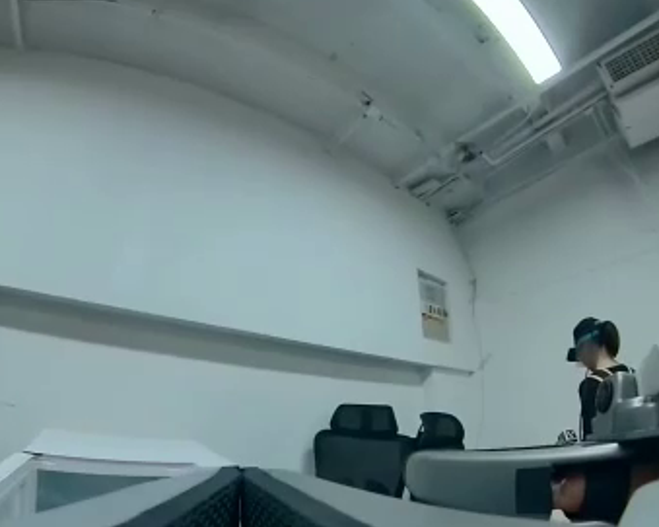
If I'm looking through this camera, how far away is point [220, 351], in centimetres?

about 134.3 cm

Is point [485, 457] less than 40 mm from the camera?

nope

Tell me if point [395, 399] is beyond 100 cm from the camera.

yep

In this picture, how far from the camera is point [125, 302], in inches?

about 40.3 in

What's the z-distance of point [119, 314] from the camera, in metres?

about 1.069 m

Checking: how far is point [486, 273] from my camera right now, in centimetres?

about 297.8 cm

